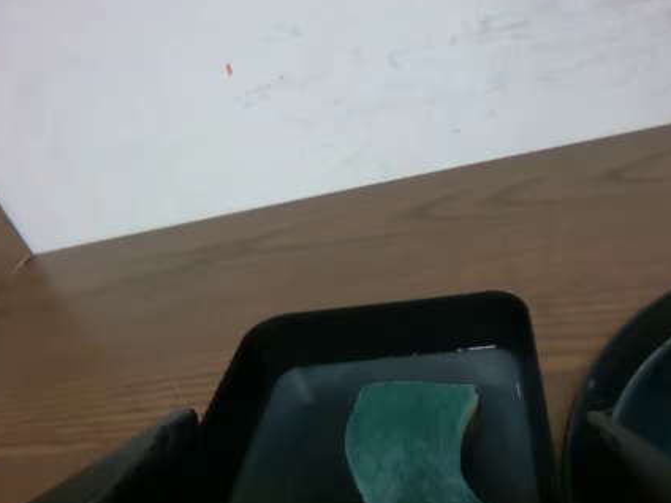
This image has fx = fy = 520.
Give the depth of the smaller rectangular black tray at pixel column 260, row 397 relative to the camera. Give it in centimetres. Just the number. 35.0
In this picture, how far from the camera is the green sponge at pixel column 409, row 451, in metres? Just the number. 0.248
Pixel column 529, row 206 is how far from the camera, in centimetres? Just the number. 47.3
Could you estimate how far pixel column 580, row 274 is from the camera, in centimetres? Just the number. 37.0
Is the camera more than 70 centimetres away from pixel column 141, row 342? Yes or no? no
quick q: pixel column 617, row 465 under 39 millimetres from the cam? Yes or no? no
